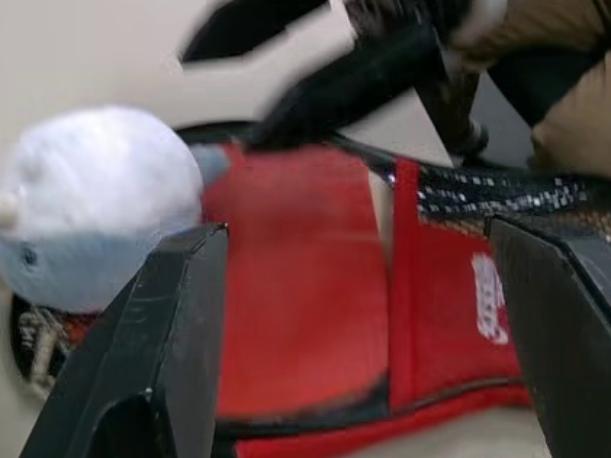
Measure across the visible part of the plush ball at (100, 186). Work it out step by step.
Real size ≈ 8.6 cm
Edge pixels: (2, 276), (167, 126)
Size in the image = √((167 − 2)² + (276 − 126)²) = 223 px
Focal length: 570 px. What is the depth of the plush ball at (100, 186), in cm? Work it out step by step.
Distance from the camera = focal length × real size ÷ size in the image = 570 × 8.6 ÷ 223 = 22.0 cm
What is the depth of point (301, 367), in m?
0.227
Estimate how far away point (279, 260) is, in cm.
26.5
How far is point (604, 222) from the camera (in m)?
0.285
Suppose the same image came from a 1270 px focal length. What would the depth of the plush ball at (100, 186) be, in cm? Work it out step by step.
Distance from the camera = focal length × real size ÷ size in the image = 1270 × 8.6 ÷ 223 = 49.0 cm
